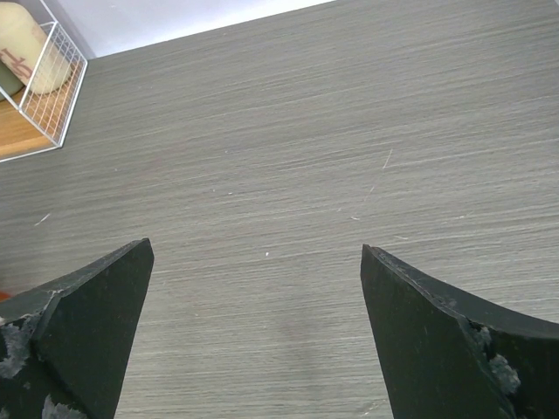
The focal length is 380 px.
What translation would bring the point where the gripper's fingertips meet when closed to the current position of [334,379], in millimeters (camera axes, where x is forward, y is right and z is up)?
(167, 56, -124)

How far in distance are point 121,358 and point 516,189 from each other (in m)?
0.38

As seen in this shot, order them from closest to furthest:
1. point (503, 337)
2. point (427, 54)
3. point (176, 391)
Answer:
point (503, 337) < point (176, 391) < point (427, 54)

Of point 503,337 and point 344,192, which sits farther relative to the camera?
point 344,192

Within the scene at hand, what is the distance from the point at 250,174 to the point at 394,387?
35.0cm

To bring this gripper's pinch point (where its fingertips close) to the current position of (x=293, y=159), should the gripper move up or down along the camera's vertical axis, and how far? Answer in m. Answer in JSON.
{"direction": "up", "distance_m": 0.076}

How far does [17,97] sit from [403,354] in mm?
737

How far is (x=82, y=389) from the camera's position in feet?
0.30

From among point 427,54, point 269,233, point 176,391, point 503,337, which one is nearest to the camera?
point 503,337

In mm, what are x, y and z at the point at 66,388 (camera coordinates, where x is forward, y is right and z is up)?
(85, -50, -42)

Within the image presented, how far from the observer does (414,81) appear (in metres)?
0.47

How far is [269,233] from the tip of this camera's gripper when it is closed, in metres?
0.25

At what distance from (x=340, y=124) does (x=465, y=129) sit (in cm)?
13.6

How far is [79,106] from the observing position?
1.920ft

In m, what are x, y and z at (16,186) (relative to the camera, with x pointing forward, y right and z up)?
(0.520, -0.378, 0.033)

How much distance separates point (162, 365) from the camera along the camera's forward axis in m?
0.35

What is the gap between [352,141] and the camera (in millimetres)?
438

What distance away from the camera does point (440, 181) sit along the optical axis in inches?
15.33

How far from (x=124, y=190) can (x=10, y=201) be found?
18.3 centimetres

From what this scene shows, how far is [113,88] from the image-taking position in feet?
1.93

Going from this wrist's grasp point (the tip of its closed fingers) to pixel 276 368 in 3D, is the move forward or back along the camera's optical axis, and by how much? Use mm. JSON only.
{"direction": "forward", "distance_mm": 179}

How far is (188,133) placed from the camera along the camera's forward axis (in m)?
0.50

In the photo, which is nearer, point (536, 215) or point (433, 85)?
point (536, 215)

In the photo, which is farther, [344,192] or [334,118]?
[334,118]

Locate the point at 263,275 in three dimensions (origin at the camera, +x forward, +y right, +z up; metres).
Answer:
(0.376, -0.017, -0.066)

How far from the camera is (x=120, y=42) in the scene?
25.62 inches

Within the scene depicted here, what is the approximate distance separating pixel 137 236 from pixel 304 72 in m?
0.31
